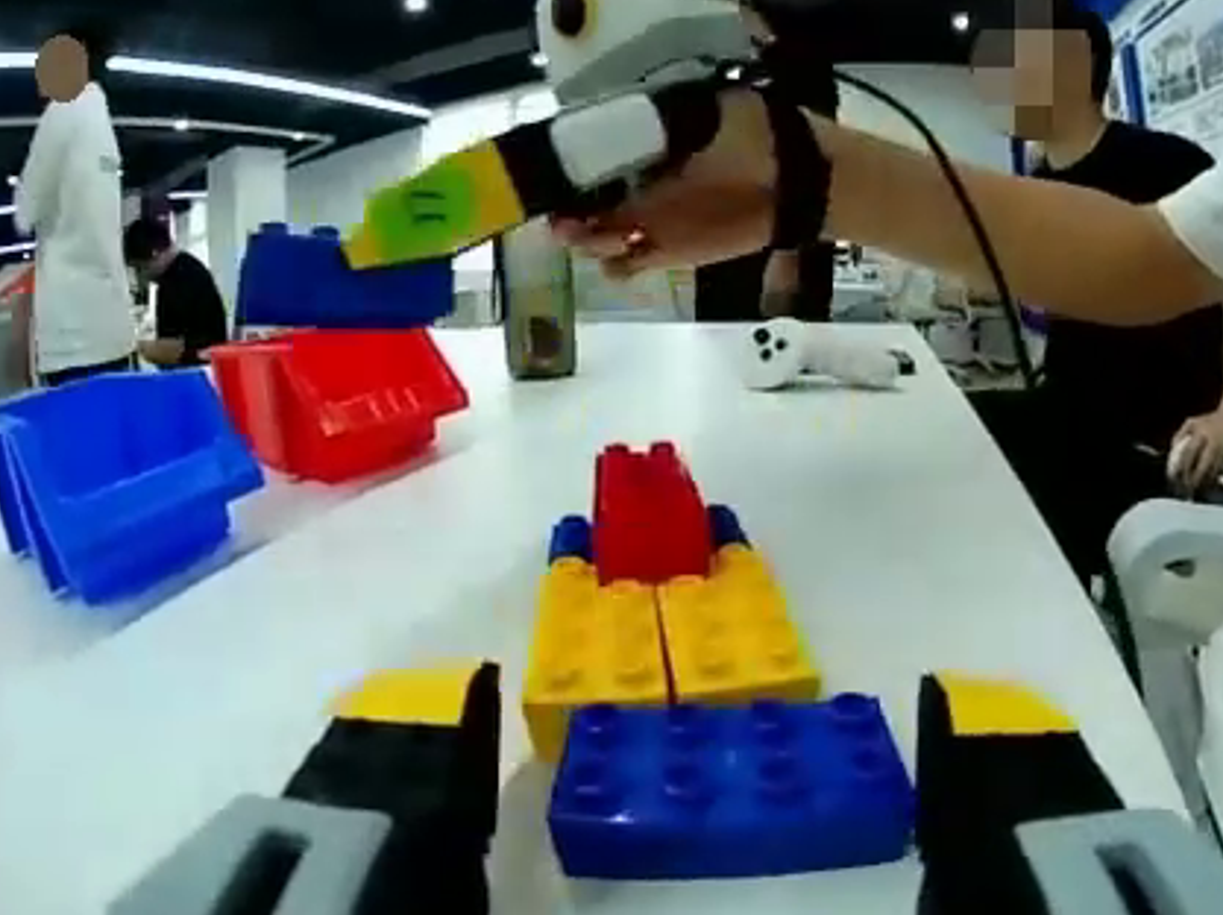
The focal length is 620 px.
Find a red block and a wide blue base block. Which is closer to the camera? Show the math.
Red block: at (655, 505), depth ≈ 17.2 cm
Wide blue base block: at (731, 784), depth ≈ 9.5 cm
Compare the depths: 9.5 < 17.2
Closer to the camera: wide blue base block
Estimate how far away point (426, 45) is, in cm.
394.8
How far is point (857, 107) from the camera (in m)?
4.55
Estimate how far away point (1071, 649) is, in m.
0.14
